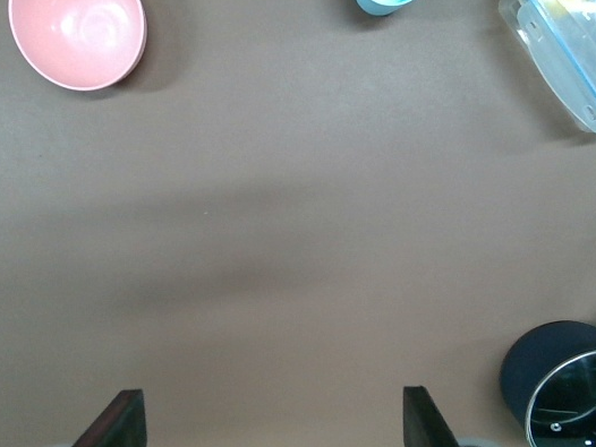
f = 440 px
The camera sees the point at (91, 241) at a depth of 55.5 centimeters.
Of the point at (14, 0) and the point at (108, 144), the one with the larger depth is the point at (108, 144).
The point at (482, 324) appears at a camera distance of 56.1 centimeters.
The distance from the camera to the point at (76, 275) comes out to 56.5 centimeters.
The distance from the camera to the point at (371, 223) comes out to 53.8 centimeters.
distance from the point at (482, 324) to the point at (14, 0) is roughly 64.5 centimeters
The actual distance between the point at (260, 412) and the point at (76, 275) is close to 30.5 centimeters.
